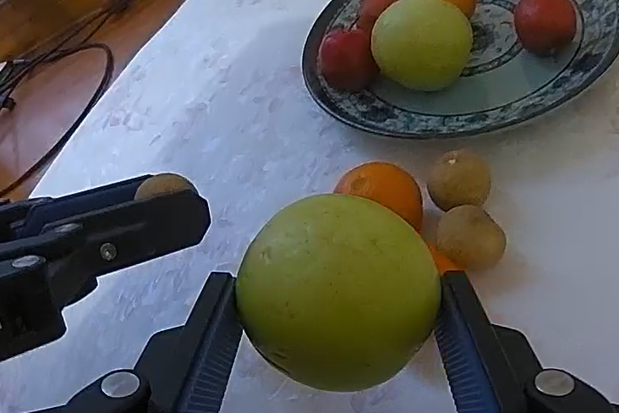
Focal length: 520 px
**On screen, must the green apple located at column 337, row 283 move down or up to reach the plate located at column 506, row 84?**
up

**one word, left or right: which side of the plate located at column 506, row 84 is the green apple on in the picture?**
left

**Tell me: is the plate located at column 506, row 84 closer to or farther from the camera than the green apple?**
farther

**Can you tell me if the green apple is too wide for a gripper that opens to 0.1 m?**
no

